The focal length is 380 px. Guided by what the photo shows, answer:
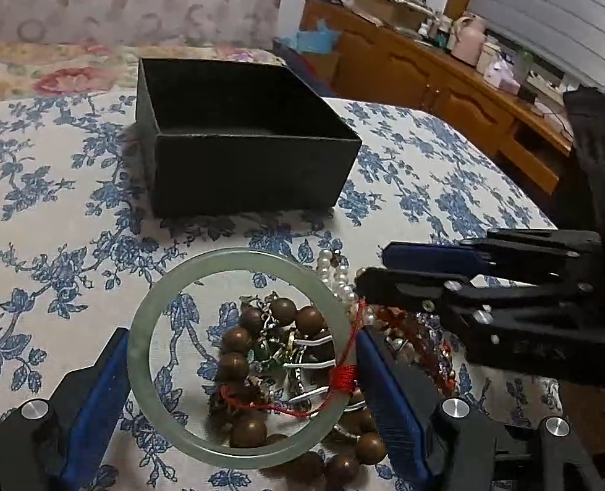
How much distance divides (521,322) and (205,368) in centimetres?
13.0

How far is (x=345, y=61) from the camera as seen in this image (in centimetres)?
186.7

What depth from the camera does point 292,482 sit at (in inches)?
5.26

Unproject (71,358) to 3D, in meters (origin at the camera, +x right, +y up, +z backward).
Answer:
(-0.098, -0.051, -0.138)

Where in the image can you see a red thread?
[340,375]

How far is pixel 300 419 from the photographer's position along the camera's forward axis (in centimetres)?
15.5

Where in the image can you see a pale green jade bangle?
[154, 347]

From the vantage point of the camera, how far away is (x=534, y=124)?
1134 mm

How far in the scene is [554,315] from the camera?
0.114 meters

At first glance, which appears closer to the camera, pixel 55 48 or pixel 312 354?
pixel 312 354

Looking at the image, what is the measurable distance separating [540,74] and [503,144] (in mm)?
648

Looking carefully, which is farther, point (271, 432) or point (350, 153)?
point (350, 153)

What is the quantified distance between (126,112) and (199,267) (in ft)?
0.799

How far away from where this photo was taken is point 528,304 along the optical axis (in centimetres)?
13.0

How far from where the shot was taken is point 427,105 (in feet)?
4.948

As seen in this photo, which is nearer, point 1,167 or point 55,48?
point 1,167

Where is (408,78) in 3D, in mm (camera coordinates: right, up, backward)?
(499, 744, -1560)

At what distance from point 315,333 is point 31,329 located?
13.2 cm

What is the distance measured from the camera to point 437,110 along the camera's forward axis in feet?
4.827

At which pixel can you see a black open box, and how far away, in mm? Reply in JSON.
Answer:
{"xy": [247, 149], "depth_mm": 203}
